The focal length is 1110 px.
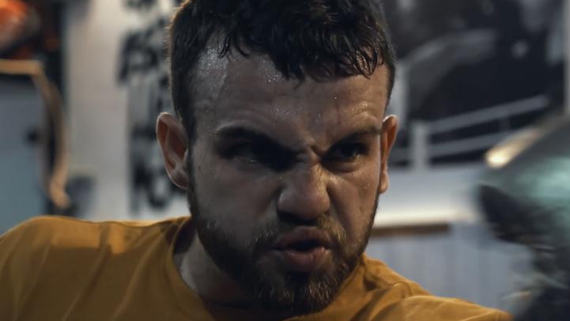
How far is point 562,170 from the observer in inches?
44.9

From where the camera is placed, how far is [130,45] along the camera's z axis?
4.89 m

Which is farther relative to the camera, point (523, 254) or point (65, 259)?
point (65, 259)

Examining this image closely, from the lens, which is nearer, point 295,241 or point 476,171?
point 295,241

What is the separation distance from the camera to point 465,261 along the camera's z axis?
3764 mm

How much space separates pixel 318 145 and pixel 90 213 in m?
3.86

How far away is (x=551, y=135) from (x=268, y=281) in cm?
36

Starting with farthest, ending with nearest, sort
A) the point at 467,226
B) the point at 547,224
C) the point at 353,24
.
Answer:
the point at 467,226, the point at 353,24, the point at 547,224

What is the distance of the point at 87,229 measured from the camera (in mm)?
1556

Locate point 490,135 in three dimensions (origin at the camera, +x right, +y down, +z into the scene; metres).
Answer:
(0.70, -0.09, 3.79)

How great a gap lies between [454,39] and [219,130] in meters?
2.67

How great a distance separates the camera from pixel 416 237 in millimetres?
3928

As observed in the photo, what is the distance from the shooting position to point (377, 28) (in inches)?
54.2

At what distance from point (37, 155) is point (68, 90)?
38cm

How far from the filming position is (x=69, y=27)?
5.15 metres

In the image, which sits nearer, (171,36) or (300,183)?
(300,183)

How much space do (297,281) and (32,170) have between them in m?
4.20

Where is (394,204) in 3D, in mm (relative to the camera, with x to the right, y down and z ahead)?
(400, 161, 4055)

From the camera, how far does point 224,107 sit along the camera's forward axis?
1326mm

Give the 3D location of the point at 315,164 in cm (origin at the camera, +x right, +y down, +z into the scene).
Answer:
(3, 0, 128)

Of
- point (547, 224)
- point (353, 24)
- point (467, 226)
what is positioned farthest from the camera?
point (467, 226)

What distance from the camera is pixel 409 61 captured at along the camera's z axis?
401 centimetres

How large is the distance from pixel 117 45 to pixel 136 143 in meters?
0.46
